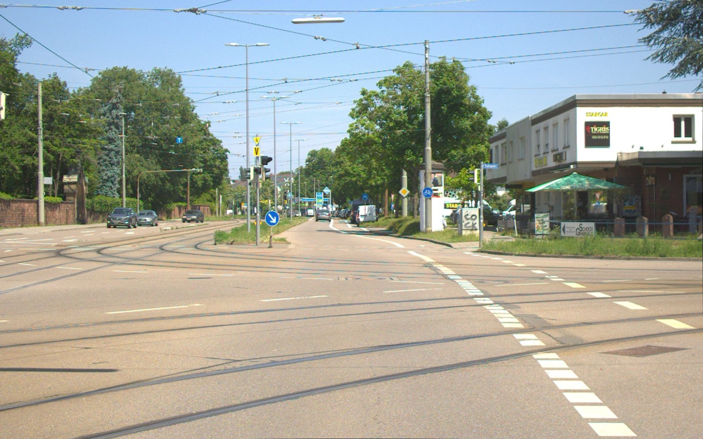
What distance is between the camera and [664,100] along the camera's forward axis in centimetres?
6177

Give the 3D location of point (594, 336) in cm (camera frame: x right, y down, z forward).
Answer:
(292, 143, 1492)

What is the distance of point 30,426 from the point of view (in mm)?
8758

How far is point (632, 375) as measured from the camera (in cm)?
1156

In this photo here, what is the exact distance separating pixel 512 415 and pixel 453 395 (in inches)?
39.8

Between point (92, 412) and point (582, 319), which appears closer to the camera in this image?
point (92, 412)

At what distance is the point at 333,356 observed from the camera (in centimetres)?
1305

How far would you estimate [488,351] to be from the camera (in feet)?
43.7

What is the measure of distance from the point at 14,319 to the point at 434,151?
60218 millimetres

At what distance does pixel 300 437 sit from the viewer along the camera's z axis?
27.7ft

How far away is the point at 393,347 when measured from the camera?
543 inches

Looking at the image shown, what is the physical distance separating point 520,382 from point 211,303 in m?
9.37

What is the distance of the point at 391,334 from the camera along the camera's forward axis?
1508 cm

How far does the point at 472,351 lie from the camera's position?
1342 centimetres

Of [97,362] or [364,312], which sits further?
[364,312]

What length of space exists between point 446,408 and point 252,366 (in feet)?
10.2

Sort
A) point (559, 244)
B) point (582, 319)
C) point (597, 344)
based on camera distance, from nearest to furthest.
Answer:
point (597, 344), point (582, 319), point (559, 244)

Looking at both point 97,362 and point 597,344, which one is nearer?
point 97,362

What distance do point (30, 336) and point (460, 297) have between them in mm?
8589

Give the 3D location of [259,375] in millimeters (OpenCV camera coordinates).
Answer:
(-827, 1469, 11573)

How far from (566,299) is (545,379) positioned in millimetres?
10127

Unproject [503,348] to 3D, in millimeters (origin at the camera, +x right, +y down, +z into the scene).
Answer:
(1691, 1449, 13750)

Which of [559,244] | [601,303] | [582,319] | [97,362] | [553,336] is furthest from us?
[559,244]
